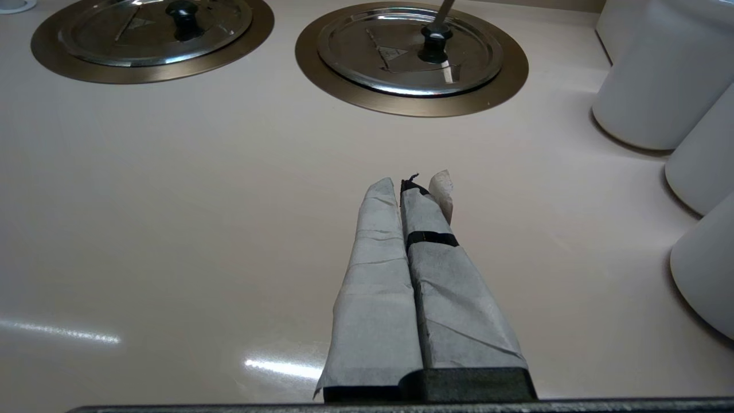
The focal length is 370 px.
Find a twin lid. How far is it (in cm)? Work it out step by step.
Location: (155, 22)
Opposite edges: (59, 33), (243, 33)
Size in pixels = 243 - 59 = 184 px
Physical size ≈ 21.7 cm
Depth = focal length × physical size / size in pixels = 370 × 21.7 / 184 = 43.6 cm
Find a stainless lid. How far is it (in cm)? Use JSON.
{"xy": [410, 50], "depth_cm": 45.0}
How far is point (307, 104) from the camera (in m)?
0.38
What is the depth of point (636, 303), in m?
0.25
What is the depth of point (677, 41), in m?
0.29
